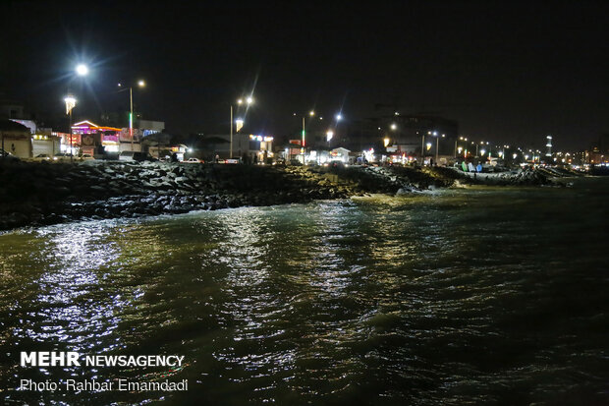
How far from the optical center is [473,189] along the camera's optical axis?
56.5 m

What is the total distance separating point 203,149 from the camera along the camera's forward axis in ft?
204

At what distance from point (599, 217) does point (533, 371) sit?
2414 cm

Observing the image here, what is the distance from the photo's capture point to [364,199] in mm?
35875

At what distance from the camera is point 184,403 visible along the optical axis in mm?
4855

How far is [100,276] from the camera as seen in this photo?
33.1 feet

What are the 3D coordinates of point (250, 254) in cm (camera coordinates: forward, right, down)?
(1305, -157, 149)

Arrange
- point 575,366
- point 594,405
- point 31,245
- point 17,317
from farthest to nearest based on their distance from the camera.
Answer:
point 31,245, point 17,317, point 575,366, point 594,405

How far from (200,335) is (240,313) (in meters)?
1.16

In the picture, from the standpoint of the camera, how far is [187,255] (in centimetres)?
1268

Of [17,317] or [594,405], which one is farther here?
[17,317]

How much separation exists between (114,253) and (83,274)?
8.13ft

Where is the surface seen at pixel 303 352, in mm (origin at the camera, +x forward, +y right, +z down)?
(6141, -20, 2055)

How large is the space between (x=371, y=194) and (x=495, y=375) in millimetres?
36716

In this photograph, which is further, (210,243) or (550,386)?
(210,243)

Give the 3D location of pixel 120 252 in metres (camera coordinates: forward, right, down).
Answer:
(12.87, -5.31, 1.42)

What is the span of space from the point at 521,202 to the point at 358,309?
3299 centimetres

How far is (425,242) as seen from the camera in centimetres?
1549

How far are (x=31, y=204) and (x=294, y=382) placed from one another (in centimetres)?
1833

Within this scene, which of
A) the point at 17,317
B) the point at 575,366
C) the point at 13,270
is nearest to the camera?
the point at 575,366

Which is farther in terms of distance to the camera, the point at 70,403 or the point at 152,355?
the point at 152,355

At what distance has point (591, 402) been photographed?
191 inches

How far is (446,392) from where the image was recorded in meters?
5.09
